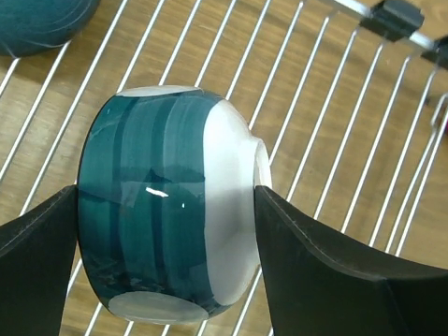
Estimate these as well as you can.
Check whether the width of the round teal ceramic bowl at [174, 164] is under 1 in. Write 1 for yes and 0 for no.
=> 0
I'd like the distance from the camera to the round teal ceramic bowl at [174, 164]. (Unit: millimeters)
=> approx. 132 mm
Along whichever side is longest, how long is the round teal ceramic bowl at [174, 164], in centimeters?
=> approx. 9.6 cm
